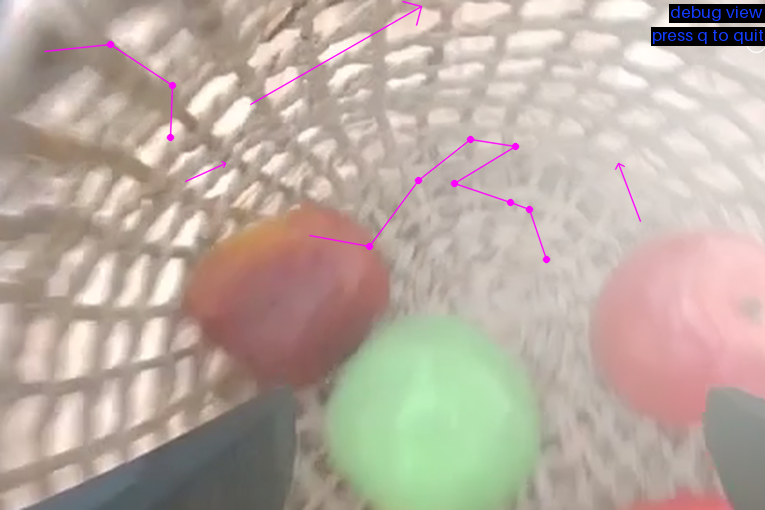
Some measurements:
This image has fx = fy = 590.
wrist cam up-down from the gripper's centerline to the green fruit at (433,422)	5.1 centimetres down.
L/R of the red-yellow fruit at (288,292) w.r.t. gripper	Left.
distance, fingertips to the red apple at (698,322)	12.7 centimetres.
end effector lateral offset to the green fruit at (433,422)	1.8 centimetres left.
